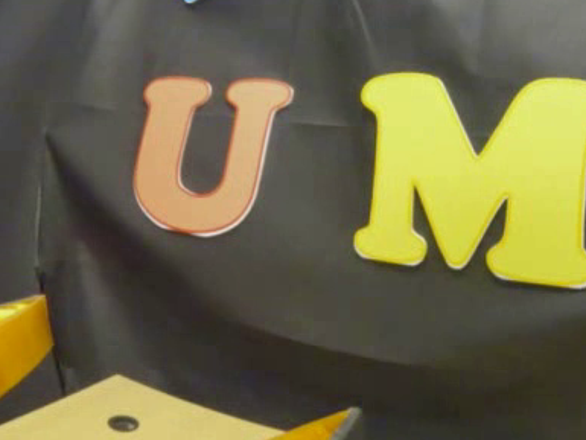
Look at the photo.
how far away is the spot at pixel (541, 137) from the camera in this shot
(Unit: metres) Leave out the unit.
0.565

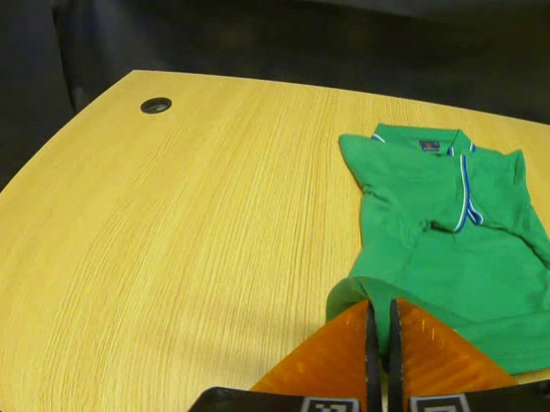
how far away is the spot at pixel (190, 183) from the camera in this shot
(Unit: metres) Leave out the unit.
0.393

